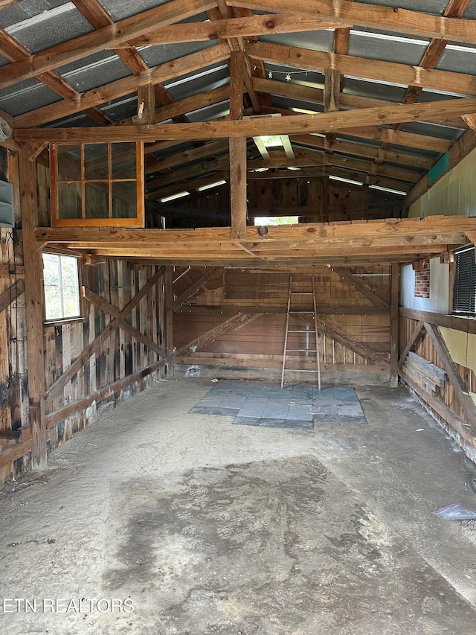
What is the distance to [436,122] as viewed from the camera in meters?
4.05

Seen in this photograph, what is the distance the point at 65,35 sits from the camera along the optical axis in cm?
314

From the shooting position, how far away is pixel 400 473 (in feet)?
13.6

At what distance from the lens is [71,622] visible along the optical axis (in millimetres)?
2340

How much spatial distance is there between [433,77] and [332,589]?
13.7 ft

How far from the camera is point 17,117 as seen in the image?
160 inches

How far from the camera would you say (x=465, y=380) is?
4.57m

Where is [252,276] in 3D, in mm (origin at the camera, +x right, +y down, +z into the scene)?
(315, -890, 8648)

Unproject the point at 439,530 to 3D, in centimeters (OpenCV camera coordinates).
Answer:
(161, 170, 318)

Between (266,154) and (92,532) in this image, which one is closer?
(92,532)

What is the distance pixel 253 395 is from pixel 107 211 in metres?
4.32

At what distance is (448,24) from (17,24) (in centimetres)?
313

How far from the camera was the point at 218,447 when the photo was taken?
491 cm

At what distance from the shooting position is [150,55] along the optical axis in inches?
147

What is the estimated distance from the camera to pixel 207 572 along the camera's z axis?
273 cm

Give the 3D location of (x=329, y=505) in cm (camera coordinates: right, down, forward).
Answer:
(82, 169, 356)

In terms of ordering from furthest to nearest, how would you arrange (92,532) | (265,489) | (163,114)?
(163,114) > (265,489) > (92,532)

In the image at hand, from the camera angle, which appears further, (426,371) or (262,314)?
(262,314)

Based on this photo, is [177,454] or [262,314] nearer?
[177,454]

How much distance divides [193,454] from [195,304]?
4.68 m

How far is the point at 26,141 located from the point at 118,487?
12.1ft

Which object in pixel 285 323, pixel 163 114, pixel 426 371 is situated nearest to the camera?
pixel 163 114

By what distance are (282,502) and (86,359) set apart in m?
3.39
